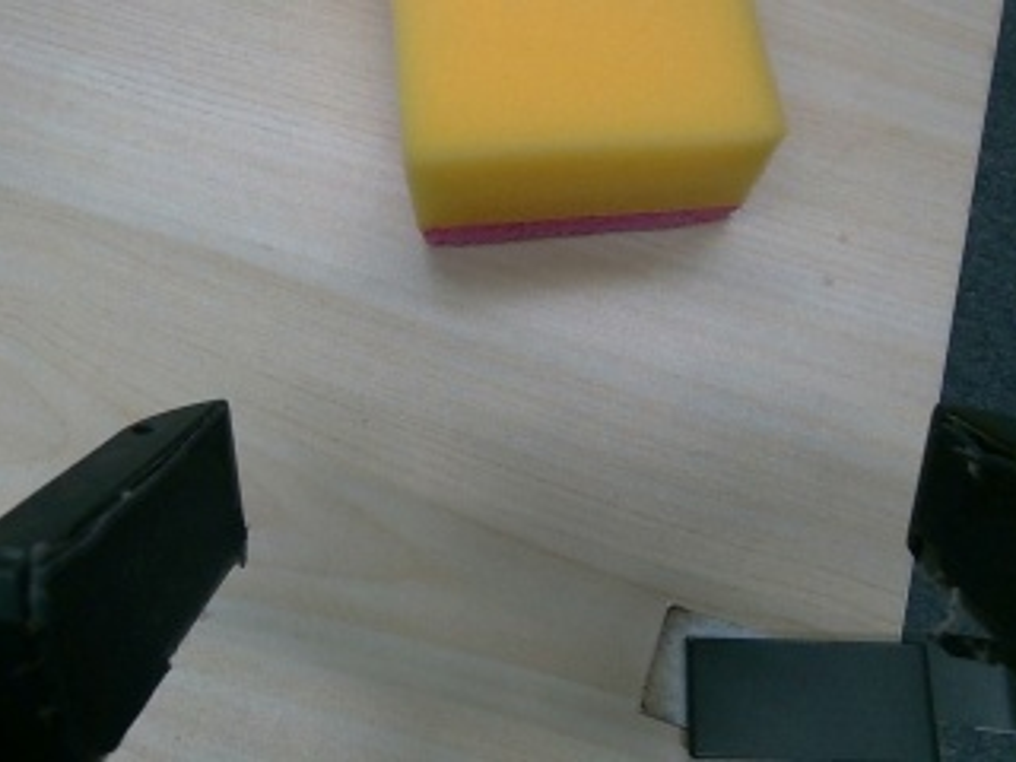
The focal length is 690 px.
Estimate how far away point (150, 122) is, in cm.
15.6
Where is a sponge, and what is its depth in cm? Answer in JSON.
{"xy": [595, 122], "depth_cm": 12.2}
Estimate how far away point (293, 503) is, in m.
0.14
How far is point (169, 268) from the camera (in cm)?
14.7
